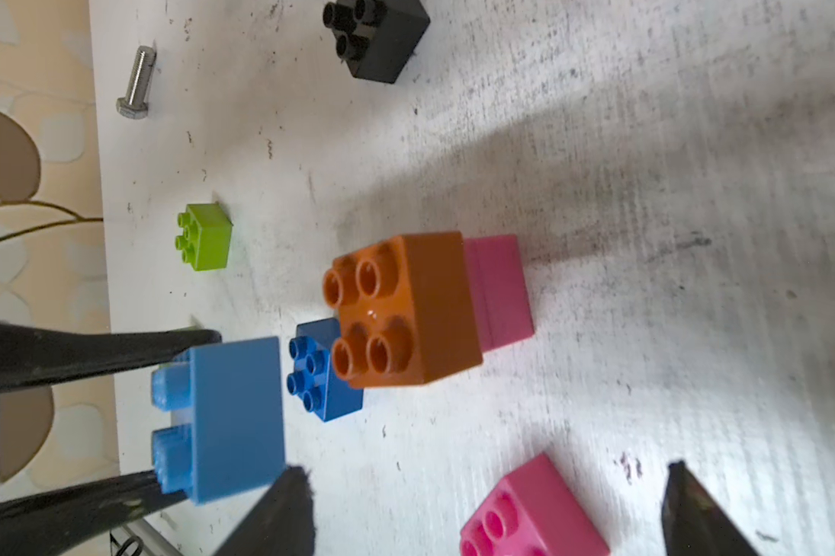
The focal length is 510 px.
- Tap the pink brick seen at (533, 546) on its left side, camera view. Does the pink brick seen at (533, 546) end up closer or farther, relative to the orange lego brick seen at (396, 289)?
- Farther
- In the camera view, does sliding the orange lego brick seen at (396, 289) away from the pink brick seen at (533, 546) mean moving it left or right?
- Left
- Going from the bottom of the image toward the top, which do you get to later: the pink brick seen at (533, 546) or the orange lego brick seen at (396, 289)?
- The orange lego brick
